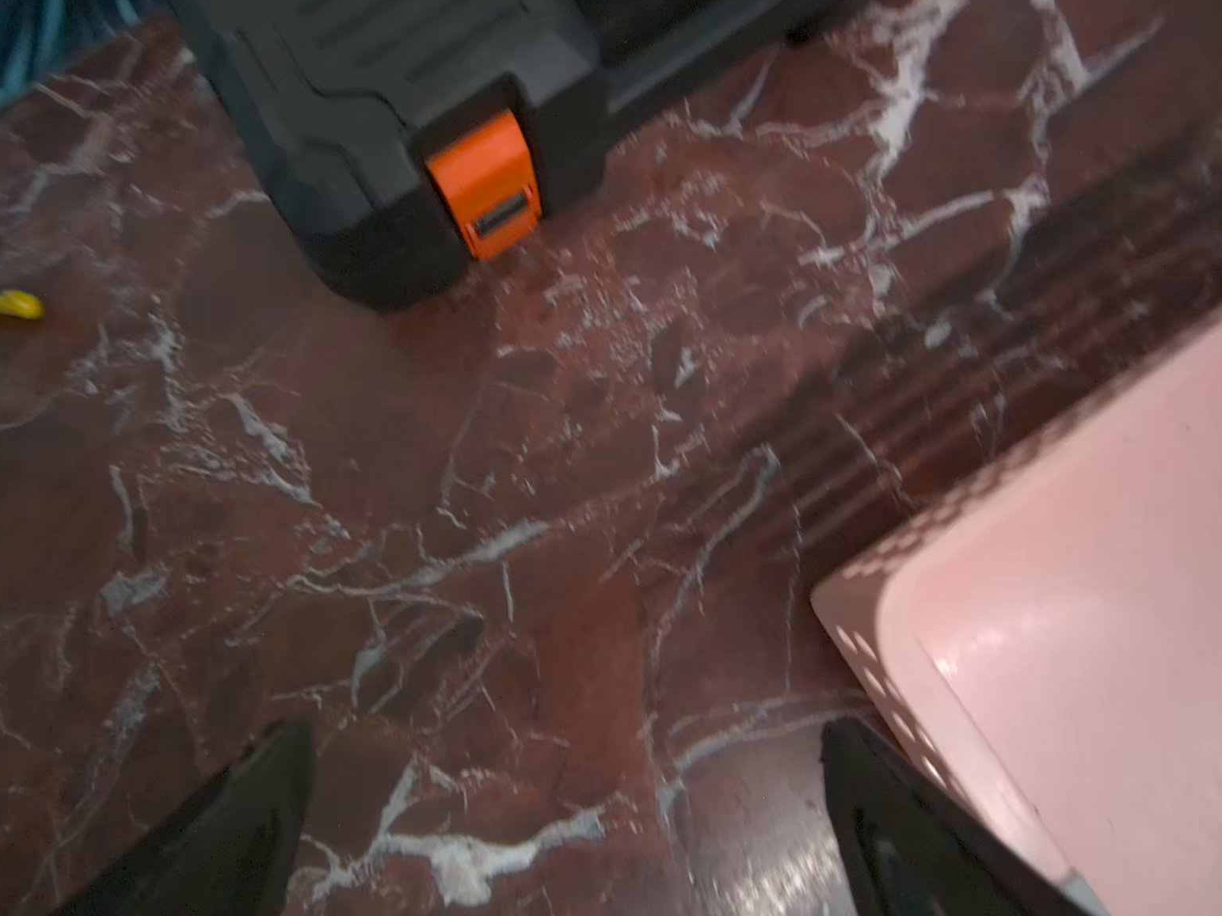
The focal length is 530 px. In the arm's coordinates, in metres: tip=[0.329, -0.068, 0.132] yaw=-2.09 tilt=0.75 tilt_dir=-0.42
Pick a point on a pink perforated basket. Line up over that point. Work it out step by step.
Pink perforated basket: at (1121, 583)
Spot straight below the gripper: (591, 663)
Offset right in the image ≈ 0.196 m
Offset up in the image ≈ 0.028 m
Image right, in the arm's axes = (cos(yaw), sin(yaw)) = (cos(-2.09), sin(-2.09)) = (-0.496, -0.868)
Image up, in the arm's axes = (-sin(yaw), cos(yaw)) = (0.868, -0.496)
Move = offset right * image right + offset up * image up = 0.196 * (-0.496, -0.868) + 0.028 * (0.868, -0.496) = (-0.073, -0.184) m
New position = tip + move = (0.329, -0.068) + (-0.073, -0.184) = (0.256, -0.252) m
Distance to move = sqrt((-0.073)^2 + (-0.184)^2) = 0.198 m
Lined up to begin with (within 0.02 m)? 0.198 >= 0.02, so no
